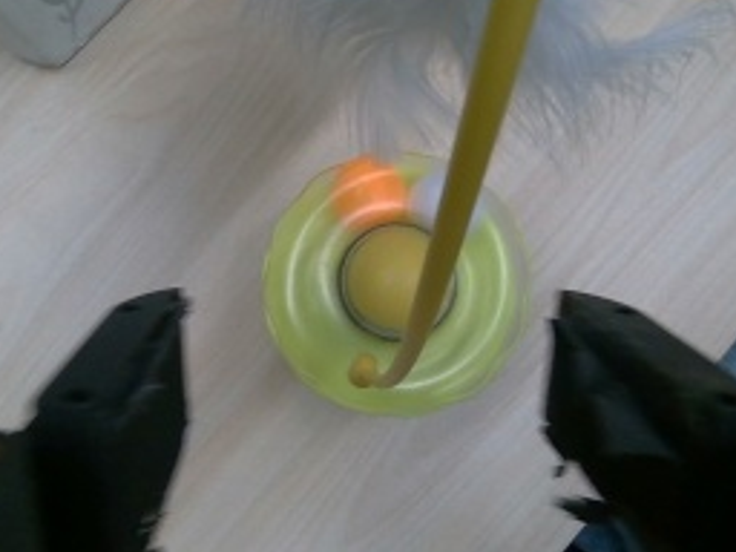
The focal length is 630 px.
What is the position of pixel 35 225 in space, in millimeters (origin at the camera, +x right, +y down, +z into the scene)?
(-136, -21, 245)

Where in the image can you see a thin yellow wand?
(467, 173)

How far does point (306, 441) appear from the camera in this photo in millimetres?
246

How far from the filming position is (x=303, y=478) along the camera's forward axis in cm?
24.5

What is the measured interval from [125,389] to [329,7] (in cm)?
22.6

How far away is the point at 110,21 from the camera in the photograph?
10.01 inches

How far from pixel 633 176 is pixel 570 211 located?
0.099 feet

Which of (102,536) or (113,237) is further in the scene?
(113,237)

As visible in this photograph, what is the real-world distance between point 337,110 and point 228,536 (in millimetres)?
178

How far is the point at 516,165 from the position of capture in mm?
263

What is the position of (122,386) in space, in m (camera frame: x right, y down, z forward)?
(-0.030, 0.014, 0.073)

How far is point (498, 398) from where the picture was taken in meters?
0.254

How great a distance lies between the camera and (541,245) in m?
0.261

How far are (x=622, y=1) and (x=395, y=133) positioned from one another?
0.363ft

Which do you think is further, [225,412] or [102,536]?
[225,412]

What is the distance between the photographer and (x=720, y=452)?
69 mm

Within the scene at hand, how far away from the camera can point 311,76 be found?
10.22 inches

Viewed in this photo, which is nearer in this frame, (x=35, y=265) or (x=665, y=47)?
(x=35, y=265)

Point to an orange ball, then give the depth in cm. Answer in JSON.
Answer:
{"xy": [366, 191], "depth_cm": 18.5}
